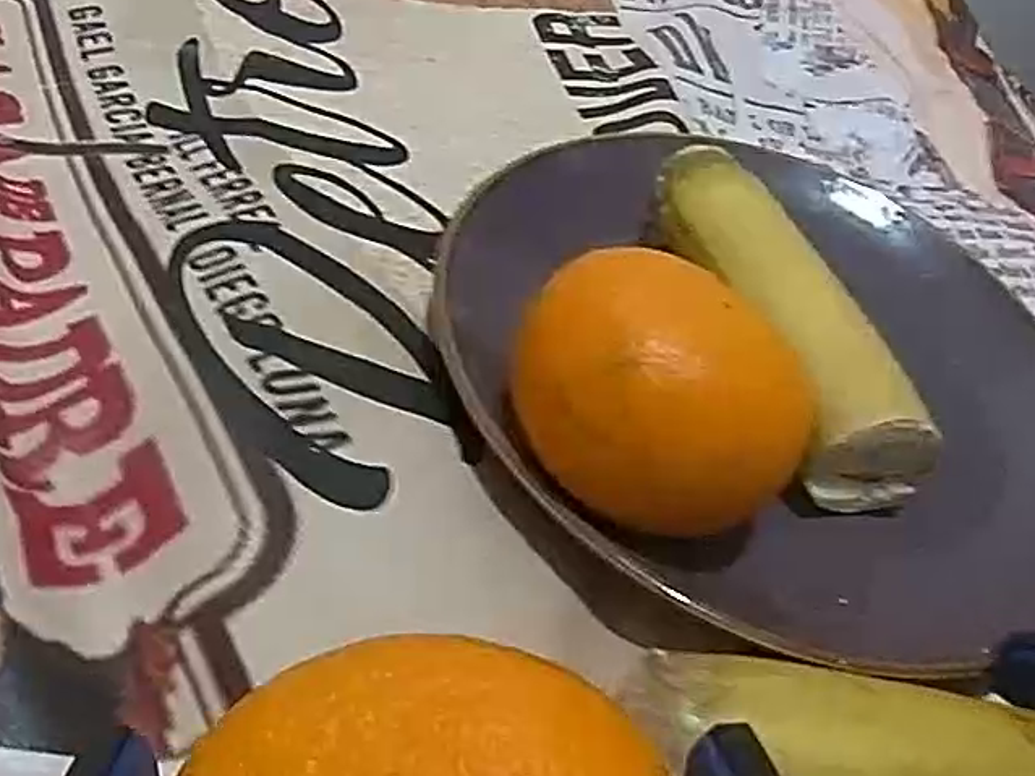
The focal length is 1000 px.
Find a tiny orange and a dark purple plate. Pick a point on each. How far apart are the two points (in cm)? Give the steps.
Tiny orange: at (653, 388), depth ≈ 18.0 cm
Dark purple plate: at (995, 548), depth ≈ 22.5 cm
Offset in the image plane ≈ 10.9 cm
Depth offset = 22.5 − 18.0 = 4.5 cm
Straight-line distance = √(offset in the image plane² + depth offset²) = √(10.9² + 4.5²) = 11.8 cm
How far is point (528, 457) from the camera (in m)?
0.203
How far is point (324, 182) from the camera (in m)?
0.297
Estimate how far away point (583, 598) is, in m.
0.204
